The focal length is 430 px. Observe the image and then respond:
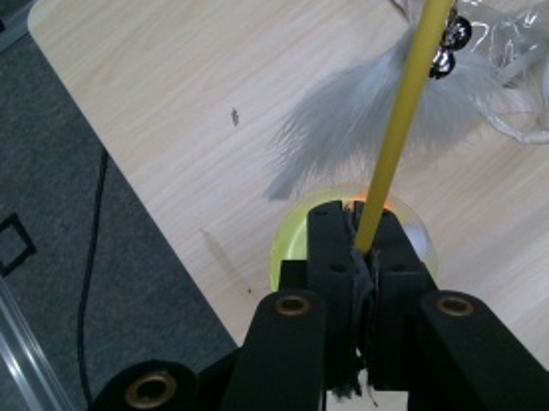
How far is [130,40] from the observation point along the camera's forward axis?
0.41 metres

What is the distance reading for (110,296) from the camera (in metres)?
1.06

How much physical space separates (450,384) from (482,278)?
308mm

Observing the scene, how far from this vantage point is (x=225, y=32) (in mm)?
398

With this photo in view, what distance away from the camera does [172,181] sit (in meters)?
0.39

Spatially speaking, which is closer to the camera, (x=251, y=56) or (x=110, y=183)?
(x=251, y=56)

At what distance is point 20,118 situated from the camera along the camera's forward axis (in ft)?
3.84

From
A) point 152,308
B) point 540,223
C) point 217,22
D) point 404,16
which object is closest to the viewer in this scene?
point 540,223

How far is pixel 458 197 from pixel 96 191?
960mm

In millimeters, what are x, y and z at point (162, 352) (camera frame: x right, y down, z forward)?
(-259, 343, 1019)

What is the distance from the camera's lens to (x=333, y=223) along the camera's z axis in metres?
0.12

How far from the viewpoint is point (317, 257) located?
9.4cm

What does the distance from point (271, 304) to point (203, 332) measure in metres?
0.98

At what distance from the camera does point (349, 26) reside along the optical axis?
376 millimetres

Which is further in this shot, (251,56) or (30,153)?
(30,153)

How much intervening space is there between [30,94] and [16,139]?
4.88 inches

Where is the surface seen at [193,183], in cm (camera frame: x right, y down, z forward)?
(-6.9, -1.9, 38.6)
